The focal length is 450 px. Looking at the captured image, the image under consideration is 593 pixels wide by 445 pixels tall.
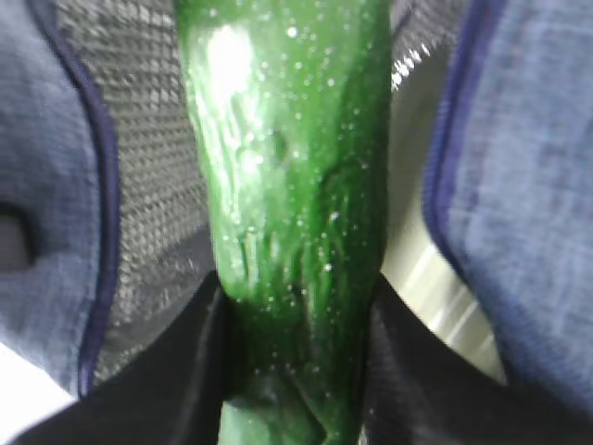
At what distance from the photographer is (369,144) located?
0.273 feet

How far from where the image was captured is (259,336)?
0.09m

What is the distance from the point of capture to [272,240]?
0.281ft

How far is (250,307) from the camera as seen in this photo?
92mm

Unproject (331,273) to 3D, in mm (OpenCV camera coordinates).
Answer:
(6, 13, 88)

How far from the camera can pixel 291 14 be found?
2.85 inches

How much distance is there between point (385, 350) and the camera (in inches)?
3.22

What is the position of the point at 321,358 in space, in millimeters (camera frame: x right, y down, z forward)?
(5, 32, 94)

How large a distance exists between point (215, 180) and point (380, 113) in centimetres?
3.3

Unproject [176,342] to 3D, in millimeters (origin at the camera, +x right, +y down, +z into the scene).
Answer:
(-22, 25, 83)

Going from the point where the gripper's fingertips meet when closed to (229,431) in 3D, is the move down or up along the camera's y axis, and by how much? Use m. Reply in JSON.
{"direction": "down", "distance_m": 0.025}

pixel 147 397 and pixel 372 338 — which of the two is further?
pixel 372 338

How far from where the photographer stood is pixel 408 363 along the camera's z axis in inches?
3.00

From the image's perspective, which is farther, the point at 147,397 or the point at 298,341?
the point at 298,341

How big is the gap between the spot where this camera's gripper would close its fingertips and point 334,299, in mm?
32

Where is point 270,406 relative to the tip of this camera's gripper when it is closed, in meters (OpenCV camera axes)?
(-0.005, 0.017, -0.023)

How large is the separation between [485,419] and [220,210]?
0.183ft

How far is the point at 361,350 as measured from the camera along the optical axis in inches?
3.84

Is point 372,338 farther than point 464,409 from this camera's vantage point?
Yes

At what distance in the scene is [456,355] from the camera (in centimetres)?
8.0

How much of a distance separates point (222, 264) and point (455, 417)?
0.05m

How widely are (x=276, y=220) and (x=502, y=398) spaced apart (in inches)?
1.80

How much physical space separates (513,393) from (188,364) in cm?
5.1

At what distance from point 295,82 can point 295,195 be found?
20mm

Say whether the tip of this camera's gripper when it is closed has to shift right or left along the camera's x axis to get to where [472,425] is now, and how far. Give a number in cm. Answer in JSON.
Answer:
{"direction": "right", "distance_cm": 2.3}
